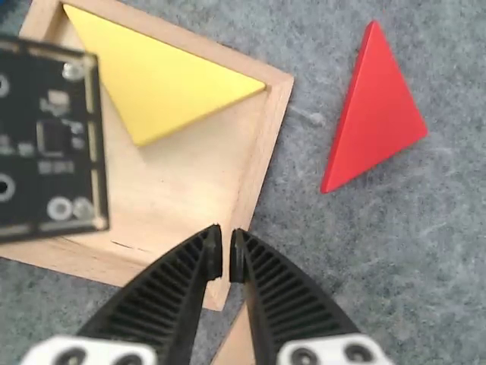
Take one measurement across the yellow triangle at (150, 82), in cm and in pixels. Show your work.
Physical size ≈ 4.6 cm
Edge pixels: (130, 134), (165, 44)
Size in pixels = √((165 − 130)² + (134 − 44)²) = 97 px
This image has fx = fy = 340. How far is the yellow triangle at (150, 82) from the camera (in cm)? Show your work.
Depth = focal length × physical size / size in pixels = 340 × 4.6 / 97 = 16.1 cm
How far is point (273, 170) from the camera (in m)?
0.180
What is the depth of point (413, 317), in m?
0.192
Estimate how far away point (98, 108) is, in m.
0.161
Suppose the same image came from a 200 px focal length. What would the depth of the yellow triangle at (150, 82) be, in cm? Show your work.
Depth = focal length × physical size / size in pixels = 200 × 4.6 / 97 = 9.5 cm
